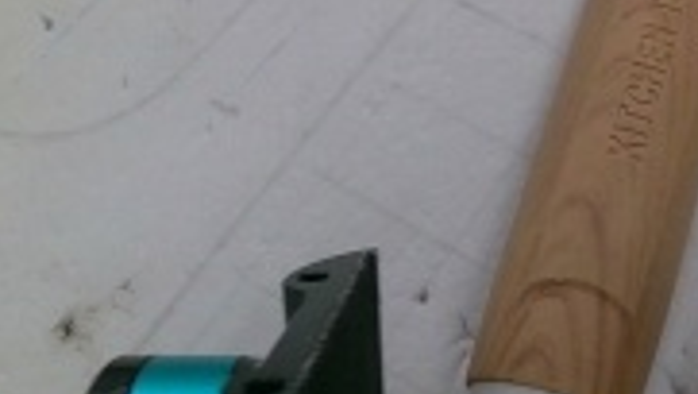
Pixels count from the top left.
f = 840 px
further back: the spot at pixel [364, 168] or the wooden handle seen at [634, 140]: The spot at pixel [364, 168].
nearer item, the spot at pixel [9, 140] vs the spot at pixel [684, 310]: The spot at pixel [684, 310].
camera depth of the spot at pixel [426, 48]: 14.3 centimeters.
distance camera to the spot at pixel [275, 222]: 13.3 centimeters.
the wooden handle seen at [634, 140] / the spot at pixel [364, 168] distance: 4.5 centimeters.
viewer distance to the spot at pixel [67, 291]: 13.5 centimeters.
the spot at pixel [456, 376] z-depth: 11.6 centimeters.
